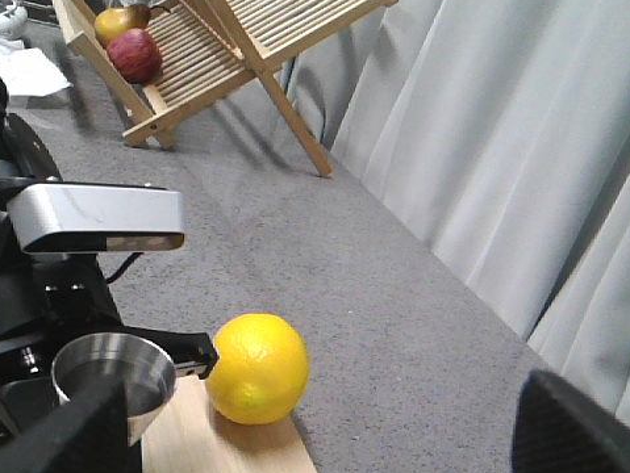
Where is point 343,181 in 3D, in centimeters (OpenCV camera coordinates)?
(4.2, -8.0, 94.1)

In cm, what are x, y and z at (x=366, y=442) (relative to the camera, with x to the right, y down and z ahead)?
(3.7, 14.8, 46.2)

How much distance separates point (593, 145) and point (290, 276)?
322mm

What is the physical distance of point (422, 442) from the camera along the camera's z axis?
0.481 metres

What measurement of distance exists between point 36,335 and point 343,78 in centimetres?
78.9

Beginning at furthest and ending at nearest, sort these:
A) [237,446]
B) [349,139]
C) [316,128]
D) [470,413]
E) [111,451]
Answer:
[316,128] → [349,139] → [470,413] → [237,446] → [111,451]

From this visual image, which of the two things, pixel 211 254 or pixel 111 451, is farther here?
pixel 211 254

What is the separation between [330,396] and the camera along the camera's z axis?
49.4 centimetres

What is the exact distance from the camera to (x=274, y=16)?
907 millimetres

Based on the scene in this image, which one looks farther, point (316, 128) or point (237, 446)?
point (316, 128)

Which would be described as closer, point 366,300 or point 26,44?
point 366,300

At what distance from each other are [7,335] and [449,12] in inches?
26.53

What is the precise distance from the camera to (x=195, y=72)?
2.861ft

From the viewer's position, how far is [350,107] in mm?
987

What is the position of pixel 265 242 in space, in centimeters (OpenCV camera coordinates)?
(-5.3, 0.6, 68.9)

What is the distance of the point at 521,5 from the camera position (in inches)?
28.48

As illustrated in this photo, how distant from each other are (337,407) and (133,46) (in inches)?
24.54

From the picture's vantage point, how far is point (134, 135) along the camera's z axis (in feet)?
2.674

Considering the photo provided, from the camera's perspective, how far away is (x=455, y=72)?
0.788m

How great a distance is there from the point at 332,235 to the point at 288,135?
1.116 feet

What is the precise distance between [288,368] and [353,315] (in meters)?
0.231

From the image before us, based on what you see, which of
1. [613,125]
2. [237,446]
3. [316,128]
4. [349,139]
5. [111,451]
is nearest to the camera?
[111,451]

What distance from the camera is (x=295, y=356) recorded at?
391 millimetres
